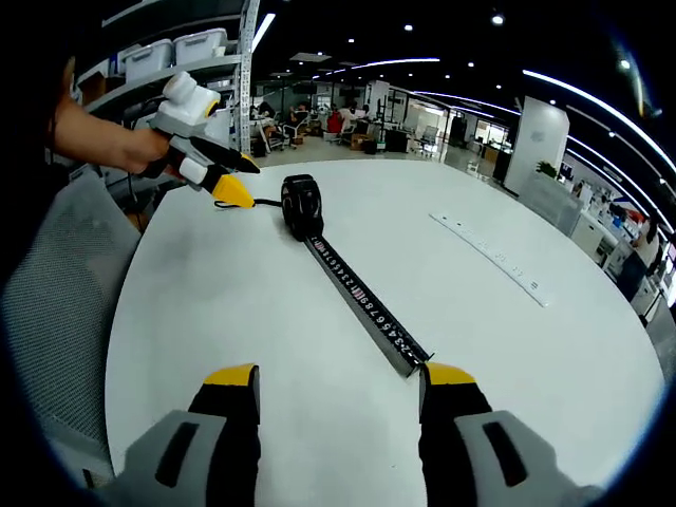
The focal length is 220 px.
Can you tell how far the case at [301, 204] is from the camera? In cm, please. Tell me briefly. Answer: Depth: 29.4cm.
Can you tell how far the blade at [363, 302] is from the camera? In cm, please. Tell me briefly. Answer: Depth: 22.7cm.
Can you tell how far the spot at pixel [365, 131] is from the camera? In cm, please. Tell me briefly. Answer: Depth: 449.8cm.
